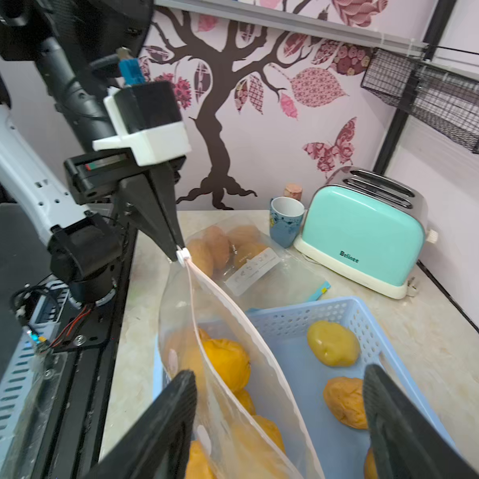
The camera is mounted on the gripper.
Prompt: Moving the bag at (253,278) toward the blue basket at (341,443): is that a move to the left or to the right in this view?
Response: right

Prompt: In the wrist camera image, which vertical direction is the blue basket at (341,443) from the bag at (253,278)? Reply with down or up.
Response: down

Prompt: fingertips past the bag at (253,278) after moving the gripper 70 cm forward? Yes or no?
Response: yes

